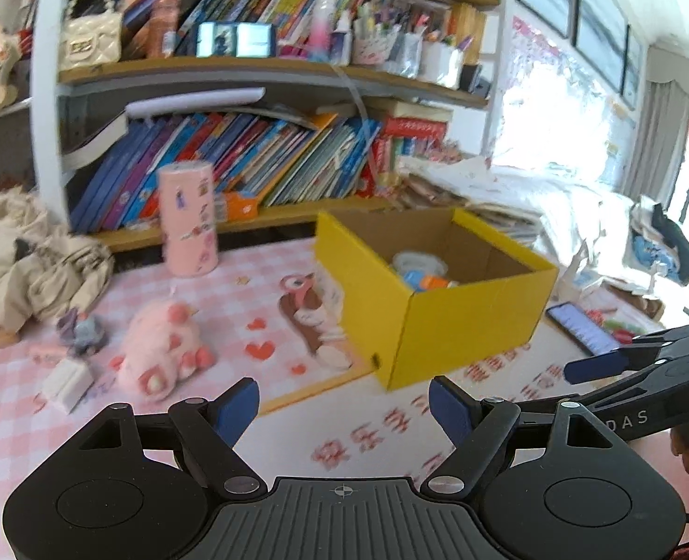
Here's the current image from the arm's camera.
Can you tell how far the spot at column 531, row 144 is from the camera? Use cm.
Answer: 140.9
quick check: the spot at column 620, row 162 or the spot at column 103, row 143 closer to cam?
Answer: spot at column 103, row 143
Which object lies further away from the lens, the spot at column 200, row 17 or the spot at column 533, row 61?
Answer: spot at column 533, row 61
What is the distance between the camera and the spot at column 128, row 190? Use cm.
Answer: 50.8
